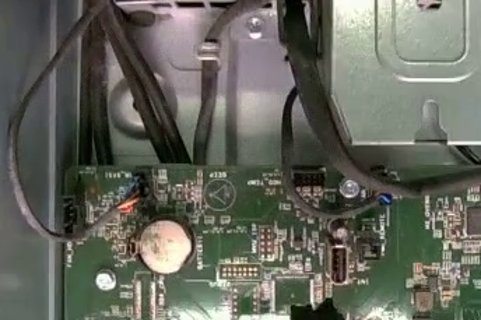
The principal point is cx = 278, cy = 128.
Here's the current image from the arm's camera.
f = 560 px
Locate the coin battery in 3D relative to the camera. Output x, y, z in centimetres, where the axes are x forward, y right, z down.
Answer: 20.8, -4.2, 4.2
